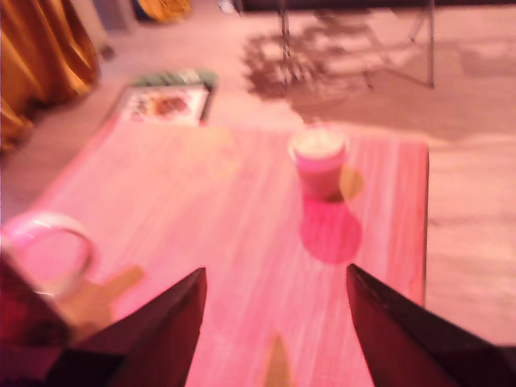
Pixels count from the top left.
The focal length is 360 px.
Q: Work out how long the cup at (318, 151) is. Measure in m. Just the number.
A: 0.045
Q: Looking at the cup at (318, 151), how wide is it? Measure in m. Just the number.
A: 0.030
Q: What depth does the camera see the cup at (318, 151) at? Measure in m. Just the number.
A: 0.213
